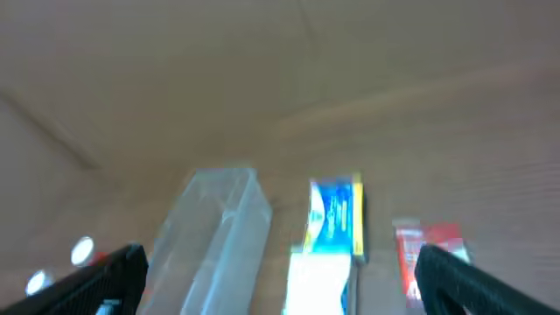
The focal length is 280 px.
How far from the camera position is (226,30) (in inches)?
23.51

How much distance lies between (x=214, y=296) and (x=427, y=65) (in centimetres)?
56.6

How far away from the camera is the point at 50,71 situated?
2.482 feet

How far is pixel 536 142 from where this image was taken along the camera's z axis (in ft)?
1.27

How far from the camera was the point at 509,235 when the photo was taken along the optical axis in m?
0.32

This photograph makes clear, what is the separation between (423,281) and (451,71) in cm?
59.5

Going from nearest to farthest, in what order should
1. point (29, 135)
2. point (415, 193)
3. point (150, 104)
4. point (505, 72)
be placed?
point (415, 193)
point (505, 72)
point (150, 104)
point (29, 135)

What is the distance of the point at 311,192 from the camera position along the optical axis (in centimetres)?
45.2

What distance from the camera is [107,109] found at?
81.1 centimetres

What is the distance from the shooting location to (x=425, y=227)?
37.0cm

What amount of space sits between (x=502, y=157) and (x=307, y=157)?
304 mm

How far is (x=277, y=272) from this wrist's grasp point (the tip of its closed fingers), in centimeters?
34.6

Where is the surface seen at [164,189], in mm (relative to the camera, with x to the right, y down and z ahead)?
(-275, 80, 688)

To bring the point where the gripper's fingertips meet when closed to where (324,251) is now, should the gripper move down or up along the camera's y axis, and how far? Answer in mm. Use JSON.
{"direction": "down", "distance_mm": 90}

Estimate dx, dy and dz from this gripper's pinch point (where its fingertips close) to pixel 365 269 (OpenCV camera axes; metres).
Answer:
(0.113, 0.112, 0.270)

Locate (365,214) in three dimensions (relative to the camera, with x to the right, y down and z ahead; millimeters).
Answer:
(130, 86, 419)

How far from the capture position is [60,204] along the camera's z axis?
0.87 metres

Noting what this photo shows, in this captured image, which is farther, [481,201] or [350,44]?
[350,44]

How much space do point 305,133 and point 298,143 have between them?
32 millimetres

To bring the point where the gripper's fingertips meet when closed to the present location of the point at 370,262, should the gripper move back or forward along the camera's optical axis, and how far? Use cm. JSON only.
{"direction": "forward", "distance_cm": 27.4}

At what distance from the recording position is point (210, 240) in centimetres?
51.3

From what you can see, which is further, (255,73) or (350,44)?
(255,73)

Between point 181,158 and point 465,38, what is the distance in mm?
687

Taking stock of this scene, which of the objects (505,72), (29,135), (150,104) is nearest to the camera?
(505,72)

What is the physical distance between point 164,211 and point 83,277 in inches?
23.58

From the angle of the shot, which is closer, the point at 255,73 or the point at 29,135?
the point at 255,73

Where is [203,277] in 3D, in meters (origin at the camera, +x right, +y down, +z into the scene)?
(-0.120, 0.197, 0.459)
